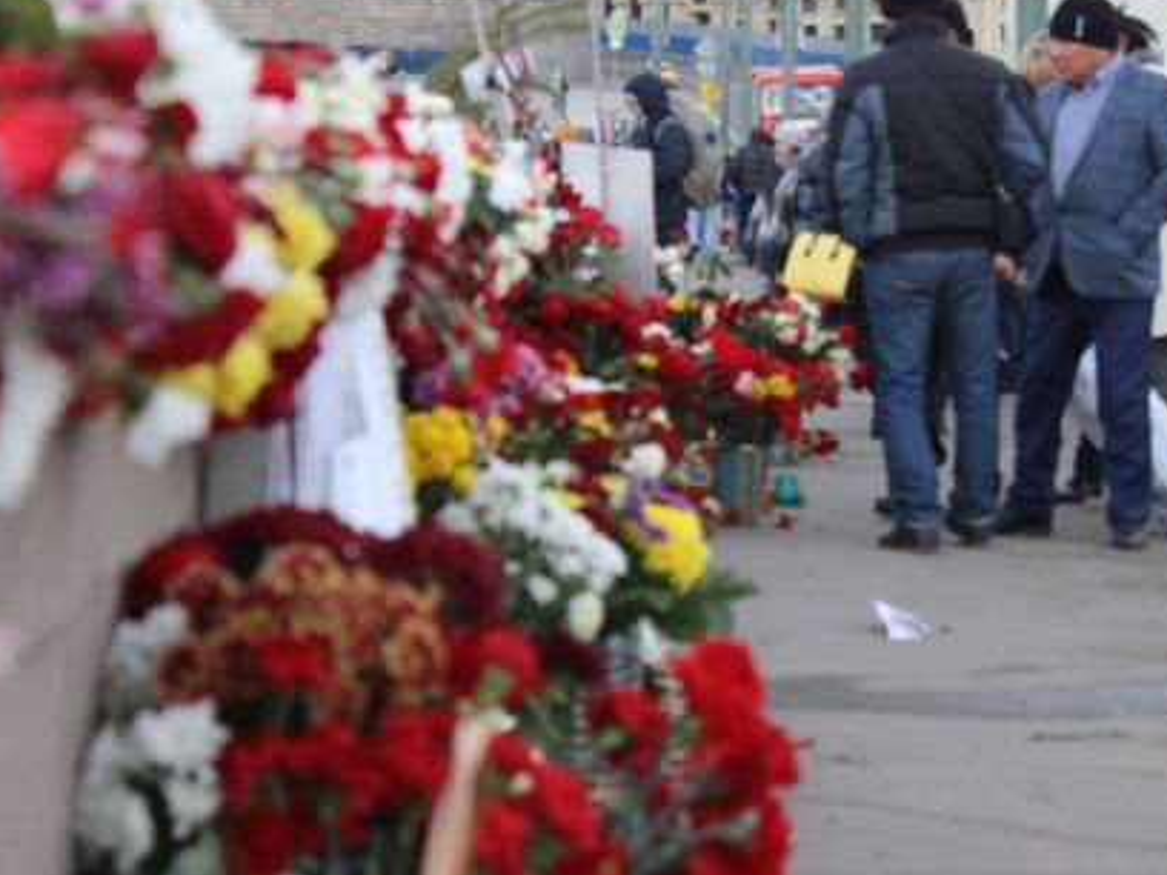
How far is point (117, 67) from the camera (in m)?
3.623
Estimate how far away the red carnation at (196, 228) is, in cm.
333.4
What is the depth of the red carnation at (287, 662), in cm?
505.5
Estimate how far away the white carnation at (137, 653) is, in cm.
525.8
